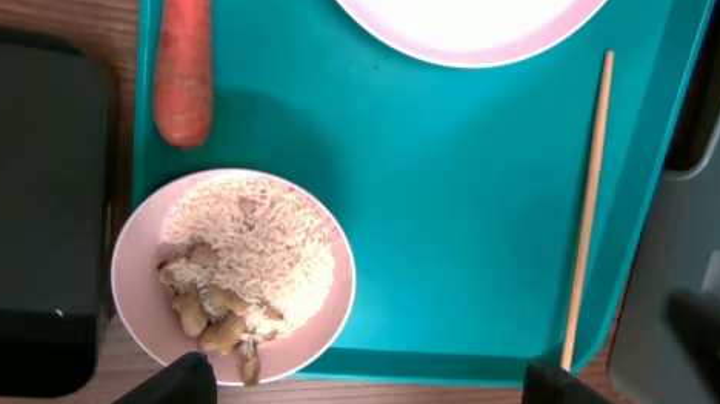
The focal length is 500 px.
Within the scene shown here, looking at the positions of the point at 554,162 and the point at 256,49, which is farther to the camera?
the point at 554,162

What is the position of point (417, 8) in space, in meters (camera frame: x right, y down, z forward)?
(0.031, -0.103, 0.265)

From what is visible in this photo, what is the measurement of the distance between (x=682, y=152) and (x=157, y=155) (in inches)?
12.23

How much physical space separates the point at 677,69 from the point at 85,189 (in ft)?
1.128

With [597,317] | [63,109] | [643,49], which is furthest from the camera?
[597,317]

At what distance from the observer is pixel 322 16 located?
265mm

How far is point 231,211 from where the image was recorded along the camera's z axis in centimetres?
27.5

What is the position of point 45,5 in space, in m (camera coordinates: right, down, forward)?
(-0.156, -0.098, 0.249)

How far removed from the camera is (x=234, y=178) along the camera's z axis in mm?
271

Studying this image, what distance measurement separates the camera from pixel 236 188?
273 millimetres

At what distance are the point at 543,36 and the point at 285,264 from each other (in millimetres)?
190

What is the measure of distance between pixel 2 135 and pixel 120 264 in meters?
0.096

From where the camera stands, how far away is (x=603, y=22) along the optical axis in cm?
28.4

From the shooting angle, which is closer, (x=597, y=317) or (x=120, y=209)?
(x=120, y=209)

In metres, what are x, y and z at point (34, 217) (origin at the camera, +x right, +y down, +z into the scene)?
(-0.178, 0.008, 0.275)

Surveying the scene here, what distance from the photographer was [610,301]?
1.062 ft

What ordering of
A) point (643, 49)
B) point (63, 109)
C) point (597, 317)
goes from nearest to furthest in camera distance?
point (63, 109) → point (643, 49) → point (597, 317)

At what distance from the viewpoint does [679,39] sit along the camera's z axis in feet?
0.937

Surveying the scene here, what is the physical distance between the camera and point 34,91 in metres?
0.257

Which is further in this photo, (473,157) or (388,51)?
(473,157)

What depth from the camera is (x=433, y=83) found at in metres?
0.282

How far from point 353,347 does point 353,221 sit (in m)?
0.087

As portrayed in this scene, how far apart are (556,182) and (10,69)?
0.309 meters
